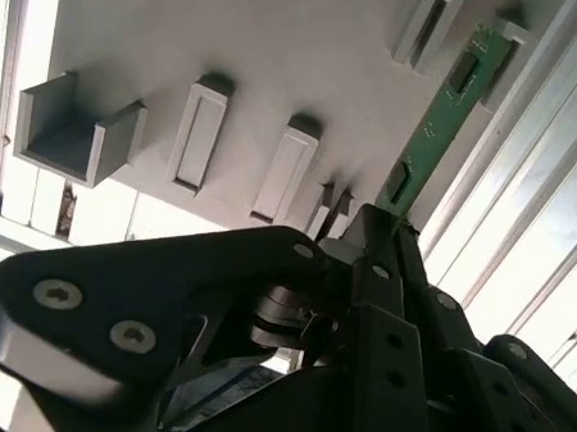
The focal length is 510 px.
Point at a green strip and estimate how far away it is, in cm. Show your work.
Position in the image: (471, 78)
Endpoints: (388, 211), (497, 34)
Span in the image = √((497 - 388)² + (211 - 34)²) = 208 px
Real span ≈ 6.4 cm
Distance = focal length × real span / span in the image = 510 × 6.4 / 208 = 15.7 cm
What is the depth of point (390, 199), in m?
0.171
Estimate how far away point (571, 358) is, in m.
0.337
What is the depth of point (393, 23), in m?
0.230
